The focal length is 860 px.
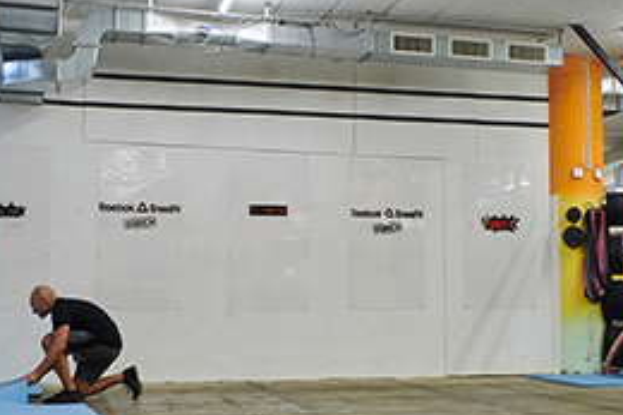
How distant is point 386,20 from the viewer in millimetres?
8955

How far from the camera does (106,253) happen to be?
27.9 ft

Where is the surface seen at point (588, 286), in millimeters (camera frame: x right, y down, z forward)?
(3126, 900, 9683)

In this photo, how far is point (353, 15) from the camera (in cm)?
879

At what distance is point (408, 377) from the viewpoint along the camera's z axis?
916cm

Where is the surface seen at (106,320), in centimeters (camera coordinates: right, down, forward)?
(-161, 89, 670)

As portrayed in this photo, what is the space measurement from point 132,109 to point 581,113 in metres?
5.12

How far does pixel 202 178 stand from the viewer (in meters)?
8.88

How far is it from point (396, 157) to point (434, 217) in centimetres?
79

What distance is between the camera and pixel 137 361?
8434 millimetres

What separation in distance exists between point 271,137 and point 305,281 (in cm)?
156

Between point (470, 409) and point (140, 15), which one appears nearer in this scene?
point (470, 409)

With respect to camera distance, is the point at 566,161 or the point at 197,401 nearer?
the point at 197,401

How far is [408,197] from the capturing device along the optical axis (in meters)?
9.47

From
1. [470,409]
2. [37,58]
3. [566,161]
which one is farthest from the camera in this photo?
[566,161]

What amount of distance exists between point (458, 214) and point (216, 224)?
2.73 m

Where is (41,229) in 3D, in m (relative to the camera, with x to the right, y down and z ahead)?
(-2.63, 0.22, 8.37)

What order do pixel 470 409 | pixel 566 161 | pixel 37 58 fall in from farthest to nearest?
pixel 566 161 > pixel 37 58 > pixel 470 409

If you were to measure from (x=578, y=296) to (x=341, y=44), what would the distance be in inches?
157

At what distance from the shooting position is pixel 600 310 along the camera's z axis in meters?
9.77

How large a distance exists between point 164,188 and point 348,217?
1991mm

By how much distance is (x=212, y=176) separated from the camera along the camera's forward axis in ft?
29.3
